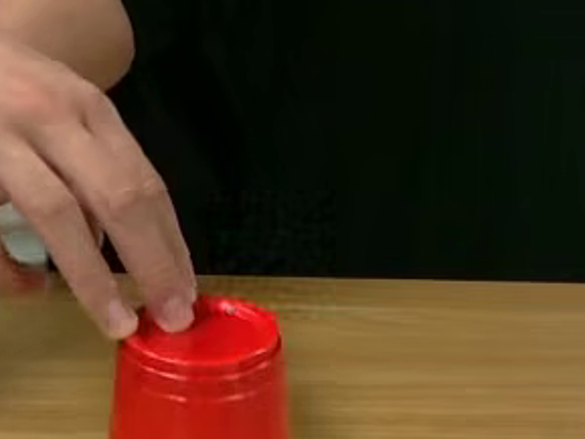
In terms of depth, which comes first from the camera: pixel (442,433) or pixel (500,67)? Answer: Pixel (442,433).
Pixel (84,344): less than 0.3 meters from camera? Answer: No.
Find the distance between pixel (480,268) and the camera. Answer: 0.968 meters.
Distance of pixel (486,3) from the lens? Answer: 0.862 meters.
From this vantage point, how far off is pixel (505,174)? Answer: 0.930 meters.
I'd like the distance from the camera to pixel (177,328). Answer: 0.295 meters.
